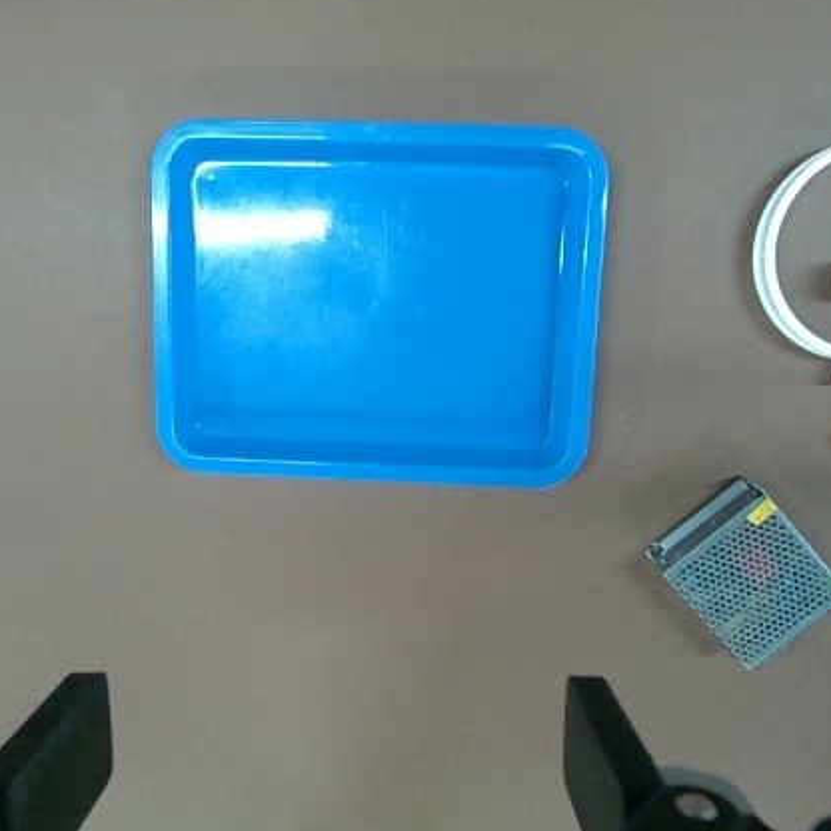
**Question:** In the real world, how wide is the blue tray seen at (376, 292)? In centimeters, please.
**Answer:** around 33.2 cm

